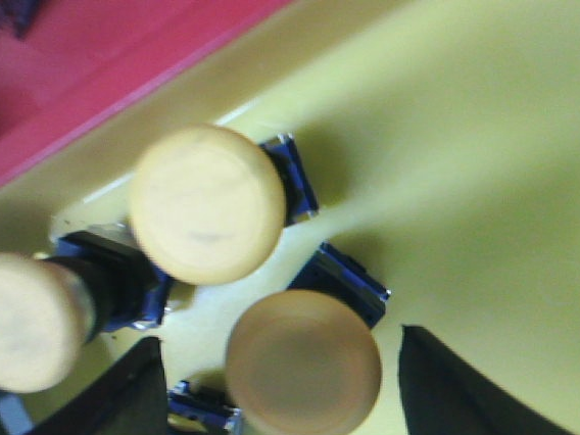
If someone slid the yellow button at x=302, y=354 over to the yellow tray at x=447, y=122, would it travel up or down in the frame? up
Please indicate whether the yellow tray at x=447, y=122 is to the right or left of the gripper jaws in the image. right
In relation to the yellow tray at x=447, y=122, is the yellow button right or left in the image? left
Moving 6.3 cm along the pointing direction, do the gripper's fingertips overshoot the yellow tray at x=447, y=122? (yes/no) No.
